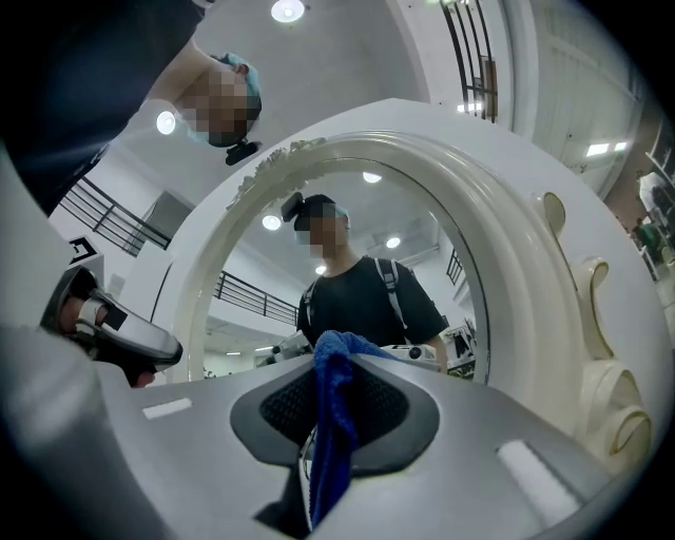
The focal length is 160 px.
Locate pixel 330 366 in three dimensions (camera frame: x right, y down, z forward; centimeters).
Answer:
(-0.4, 5.7, 9.2)

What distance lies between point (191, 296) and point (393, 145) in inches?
18.45

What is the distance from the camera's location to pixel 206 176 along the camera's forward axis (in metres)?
2.843

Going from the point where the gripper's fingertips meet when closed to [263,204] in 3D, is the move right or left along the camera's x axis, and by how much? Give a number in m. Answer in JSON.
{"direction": "left", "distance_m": 0.188}

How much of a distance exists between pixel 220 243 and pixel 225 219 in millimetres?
59

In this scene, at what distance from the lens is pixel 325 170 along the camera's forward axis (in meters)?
0.297

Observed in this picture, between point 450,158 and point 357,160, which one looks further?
point 357,160

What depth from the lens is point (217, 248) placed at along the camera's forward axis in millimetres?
343

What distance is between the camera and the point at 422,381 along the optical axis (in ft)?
0.205

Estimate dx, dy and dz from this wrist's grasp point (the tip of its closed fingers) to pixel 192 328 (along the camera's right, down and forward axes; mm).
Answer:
(-303, 63, 158)

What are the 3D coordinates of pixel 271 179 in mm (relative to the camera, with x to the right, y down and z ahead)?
(-161, -233, 344)

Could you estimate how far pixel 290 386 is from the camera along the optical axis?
67 millimetres

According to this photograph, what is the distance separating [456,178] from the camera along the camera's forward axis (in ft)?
0.369

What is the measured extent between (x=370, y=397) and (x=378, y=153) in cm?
26.7

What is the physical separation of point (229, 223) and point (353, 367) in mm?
429

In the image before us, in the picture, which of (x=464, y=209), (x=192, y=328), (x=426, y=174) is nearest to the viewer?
(x=464, y=209)

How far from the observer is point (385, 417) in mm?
65

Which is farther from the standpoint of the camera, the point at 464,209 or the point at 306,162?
the point at 306,162

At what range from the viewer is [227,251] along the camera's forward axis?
36.6 cm

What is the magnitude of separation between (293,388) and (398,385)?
0.167 feet

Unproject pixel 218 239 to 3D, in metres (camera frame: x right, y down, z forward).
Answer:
(-0.295, -0.087, 0.342)

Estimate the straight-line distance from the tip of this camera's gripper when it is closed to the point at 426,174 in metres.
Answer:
0.189

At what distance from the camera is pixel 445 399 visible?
4.7 centimetres

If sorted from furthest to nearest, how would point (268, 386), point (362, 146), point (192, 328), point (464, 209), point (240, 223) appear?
1. point (240, 223)
2. point (192, 328)
3. point (362, 146)
4. point (464, 209)
5. point (268, 386)

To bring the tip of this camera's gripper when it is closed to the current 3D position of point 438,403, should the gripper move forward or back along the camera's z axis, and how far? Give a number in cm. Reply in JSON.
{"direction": "back", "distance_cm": 6.1}

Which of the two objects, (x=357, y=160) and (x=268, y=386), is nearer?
(x=268, y=386)

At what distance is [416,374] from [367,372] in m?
0.026
